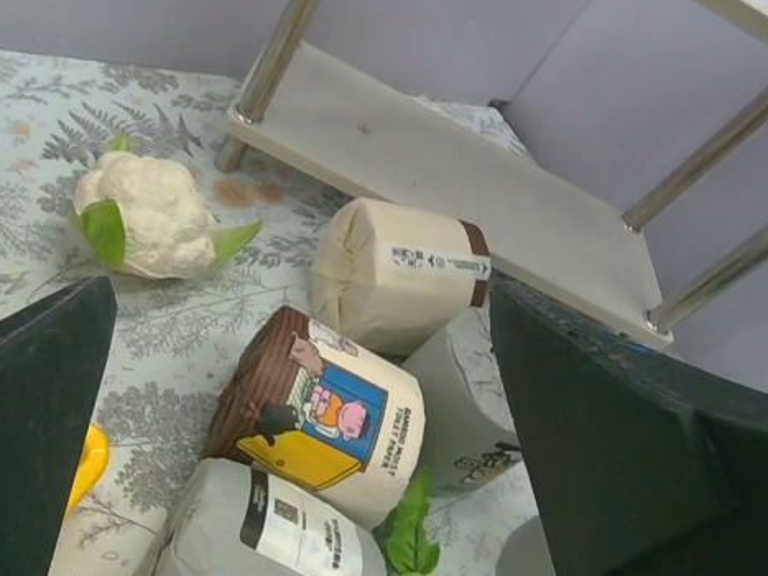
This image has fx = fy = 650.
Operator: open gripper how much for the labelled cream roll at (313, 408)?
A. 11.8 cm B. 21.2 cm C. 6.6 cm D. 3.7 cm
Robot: A
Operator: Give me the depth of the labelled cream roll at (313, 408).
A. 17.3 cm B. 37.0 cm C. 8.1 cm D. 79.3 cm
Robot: B
